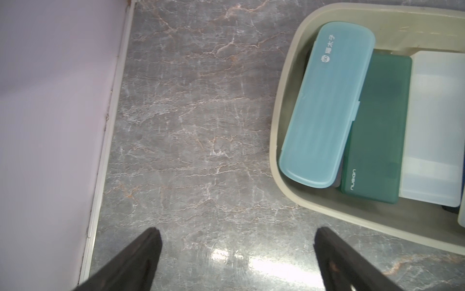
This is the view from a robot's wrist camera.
Input: Need to know how long the light blue case is before moving on. I need it in millimetres.
Output: 216
